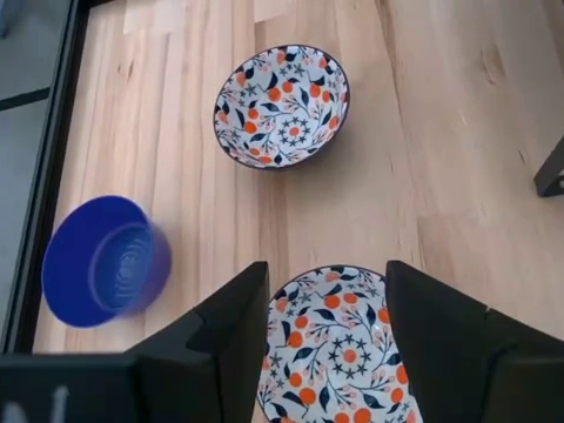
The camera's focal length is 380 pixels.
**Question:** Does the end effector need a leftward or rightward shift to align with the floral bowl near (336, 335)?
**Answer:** Right.

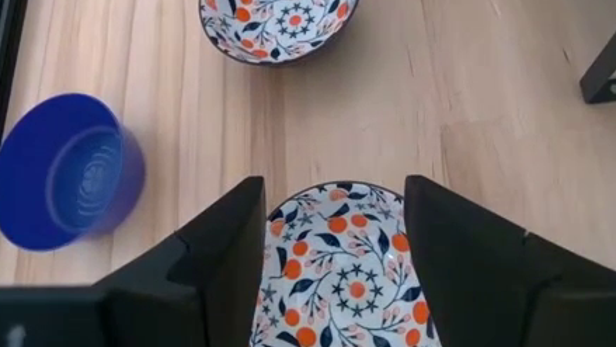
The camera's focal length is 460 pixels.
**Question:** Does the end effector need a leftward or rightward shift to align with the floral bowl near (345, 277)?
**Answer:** Right.

